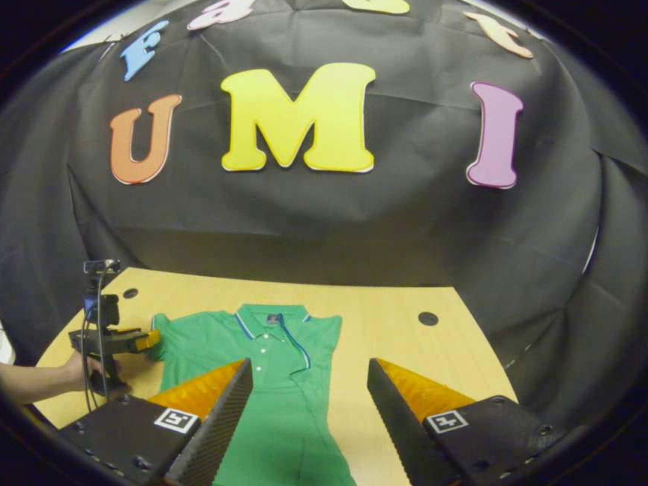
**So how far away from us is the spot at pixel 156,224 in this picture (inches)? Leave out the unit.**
21.8

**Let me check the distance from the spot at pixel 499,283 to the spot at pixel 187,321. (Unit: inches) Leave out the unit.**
33.1

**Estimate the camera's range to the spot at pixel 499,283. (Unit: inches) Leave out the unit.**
21.9

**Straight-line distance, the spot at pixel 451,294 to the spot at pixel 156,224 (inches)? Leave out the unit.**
34.9

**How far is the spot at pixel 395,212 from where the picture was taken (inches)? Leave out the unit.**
20.4

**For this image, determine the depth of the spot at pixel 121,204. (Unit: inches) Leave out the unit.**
20.8

